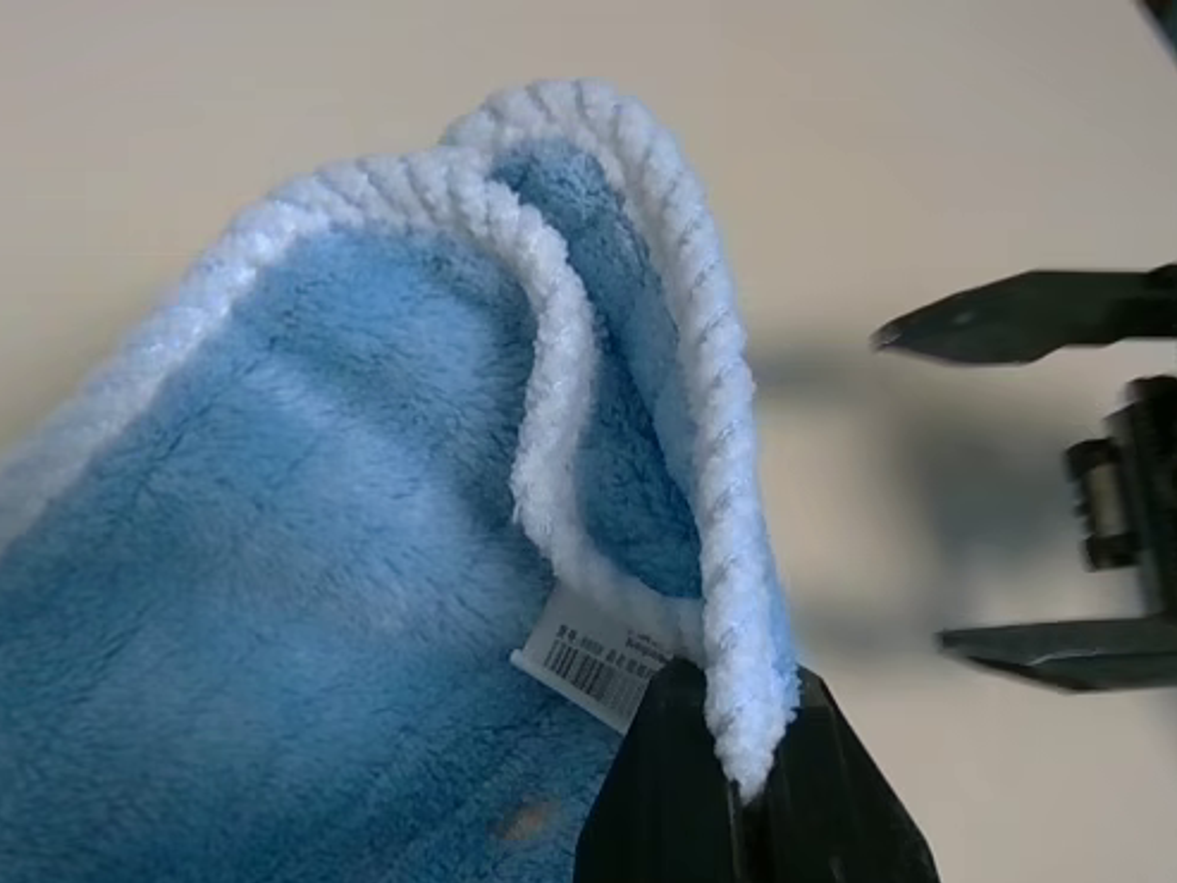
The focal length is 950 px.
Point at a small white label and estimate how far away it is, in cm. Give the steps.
Position in the image: (593, 662)
Opposite edges: (566, 697), (615, 620)
Size in the image = sqrt((615 - 566)**2 + (697 - 620)**2) = 91 px
Physical size ~ 1.2 cm
Depth = focal length * physical size / size in the image = 950 * 1.2 / 91 = 12.5 cm
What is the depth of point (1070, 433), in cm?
34.6
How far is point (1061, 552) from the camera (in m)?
0.322
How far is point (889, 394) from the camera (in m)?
0.303
